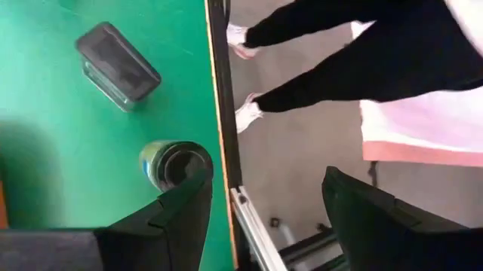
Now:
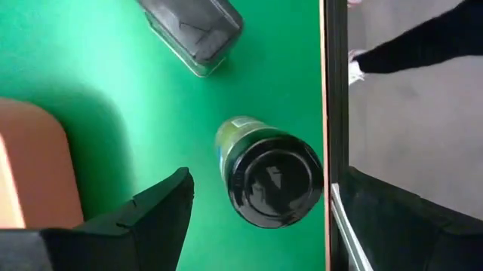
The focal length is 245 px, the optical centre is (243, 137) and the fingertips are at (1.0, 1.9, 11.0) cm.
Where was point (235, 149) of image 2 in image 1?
[157, 154]
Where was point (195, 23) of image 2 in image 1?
[129, 76]
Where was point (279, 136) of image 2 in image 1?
[185, 142]
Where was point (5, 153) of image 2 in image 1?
out of view
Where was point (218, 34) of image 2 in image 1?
[145, 83]
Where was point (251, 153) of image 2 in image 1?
[167, 154]
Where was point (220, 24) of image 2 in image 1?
[146, 78]
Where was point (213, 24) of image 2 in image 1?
[141, 77]
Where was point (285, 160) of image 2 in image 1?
[190, 157]
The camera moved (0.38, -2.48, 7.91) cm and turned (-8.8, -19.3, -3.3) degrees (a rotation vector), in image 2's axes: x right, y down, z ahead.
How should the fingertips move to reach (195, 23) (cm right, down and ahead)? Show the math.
Same point in image 1: (129, 76)
Lens distortion: small
With the camera's turn undone = (129, 76) rotated by (8.8, 19.3, 3.3) degrees = (220, 37)
Disparity in x = 220 − 195 = 25 px
Pixels from centre = 220 − 243 = -23 px
Depth = (focal length × move right − pixels from centre × move ahead) ÷ disparity = (245 × 0.38 − (-23) × 7.91) ÷ 25 = (93.1 − (-181.93)) ÷ 25 = 275.03 ÷ 25 = 11.0 cm
Right of the camera = (x − centre x) × depth ÷ focal length = (195 − 243) × 11.0 ÷ 245 = -2.2 cm
Down from the camera = (y − centre y) × depth ÷ focal length = (23 − 137) × 11.0 ÷ 245 = -5.1 cm
Offset = (right, down, depth) − fingertips = (-2.2, -5.1, 11.0) − (1.0, 1.9, 11.0) = (-3.2, -7.0, 0.0) cm
Is that point where the fingertips would close? no
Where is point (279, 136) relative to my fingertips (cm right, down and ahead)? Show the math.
Same point in image 1: (185, 142)
Lens distortion: small
With the camera's turn undone = (185, 142) rotated by (8.8, 19.3, 3.3) degrees = (270, 103)
Disparity in y = 103 − 136 = -33 px
Pixels from centre = 103 − 137 = -34 px
Depth = (focal length × move down − pixels from centre × move ahead) ÷ disparity = (245 × (-2.48) − (-34) × 7.91) ÷ (-33) = (-607.6 − (-268.94)) ÷ (-33) = -338.66 ÷ (-33) = 10.3 cm
Right of the camera = (x − centre x) × depth ÷ focal length = (279 − 243) × 10.3 ÷ 245 = 1.5 cm
Down from the camera = (y − centre y) × depth ÷ focal length = (136 − 137) × 10.3 ÷ 245 = 0.0 cm
Offset = (right, down, depth) − fingertips = (1.5, 0.0, 10.3) − (1.0, 1.9, 11.0) = (0.5, -1.9, -0.7) cm
Is that point where the fingertips would close? no
